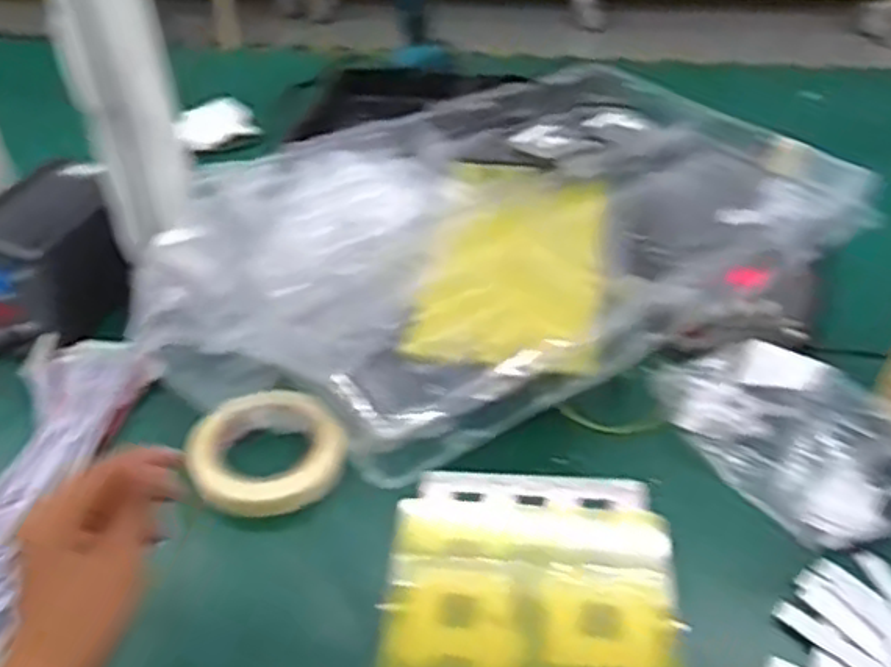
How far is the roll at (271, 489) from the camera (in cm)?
71.4
